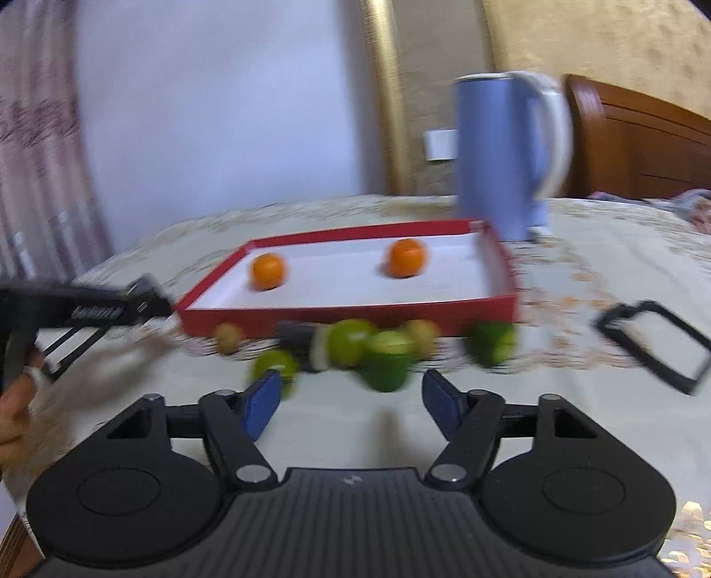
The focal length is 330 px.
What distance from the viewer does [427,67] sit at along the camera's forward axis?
0.78 metres

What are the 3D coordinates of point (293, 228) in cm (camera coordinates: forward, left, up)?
(58.9, 10.5, 12.3)

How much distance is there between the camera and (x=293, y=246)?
0.44 metres

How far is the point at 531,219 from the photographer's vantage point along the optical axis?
0.40 meters

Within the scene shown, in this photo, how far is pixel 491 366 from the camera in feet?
0.71

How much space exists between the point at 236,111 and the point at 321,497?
1.19 m

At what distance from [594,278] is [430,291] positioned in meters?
0.19

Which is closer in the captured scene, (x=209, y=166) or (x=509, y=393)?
(x=509, y=393)

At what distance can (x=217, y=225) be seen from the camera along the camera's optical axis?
0.72 meters

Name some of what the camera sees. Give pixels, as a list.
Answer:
- wooden headboard (640,147)

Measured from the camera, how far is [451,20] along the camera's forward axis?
696 millimetres

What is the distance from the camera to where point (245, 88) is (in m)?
0.92

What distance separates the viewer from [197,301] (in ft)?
1.10

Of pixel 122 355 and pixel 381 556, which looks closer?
pixel 381 556

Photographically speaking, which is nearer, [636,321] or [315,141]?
[636,321]

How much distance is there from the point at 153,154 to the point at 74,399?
1.14m

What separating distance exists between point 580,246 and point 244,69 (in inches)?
42.99

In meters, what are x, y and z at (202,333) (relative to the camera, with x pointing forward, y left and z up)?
(0.301, 0.146, -0.036)
